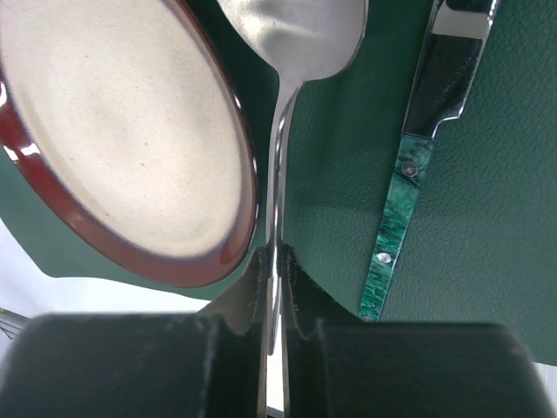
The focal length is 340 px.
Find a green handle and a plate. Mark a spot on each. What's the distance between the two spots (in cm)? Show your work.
Green handle: pixel (414, 151), depth ≈ 12.5 cm
Plate: pixel (123, 126), depth ≈ 18.4 cm
Difference across the image ≈ 13.8 cm
Depth difference = 18.4 - 12.5 = 5.9 cm
Total distance = √(difference across the image² + depth difference²) = √(13.8² + 5.9²) = 15.0 cm
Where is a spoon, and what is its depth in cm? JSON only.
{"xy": [308, 39], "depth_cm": 8.7}
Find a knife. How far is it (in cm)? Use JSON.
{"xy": [459, 25], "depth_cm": 10.2}
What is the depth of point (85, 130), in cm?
20.0
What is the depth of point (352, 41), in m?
0.083
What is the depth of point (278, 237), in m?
0.132
